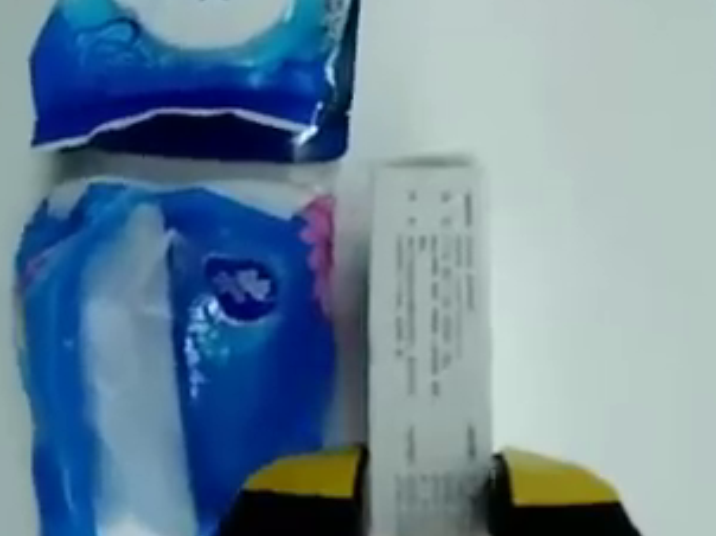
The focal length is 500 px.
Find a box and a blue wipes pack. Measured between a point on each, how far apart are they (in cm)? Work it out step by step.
Box: at (427, 259), depth ~ 11.5 cm
Blue wipes pack: at (197, 39), depth ~ 14.2 cm
Offset in the image plane ~ 10.0 cm
Depth offset = 14.2 - 11.5 = 2.7 cm
Total distance = sqrt(offset in the image plane**2 + depth offset**2) = sqrt(10.0**2 + 2.7**2) = 10.4 cm
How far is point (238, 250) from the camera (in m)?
0.11
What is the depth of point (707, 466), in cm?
18.2
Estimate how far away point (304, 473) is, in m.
0.09
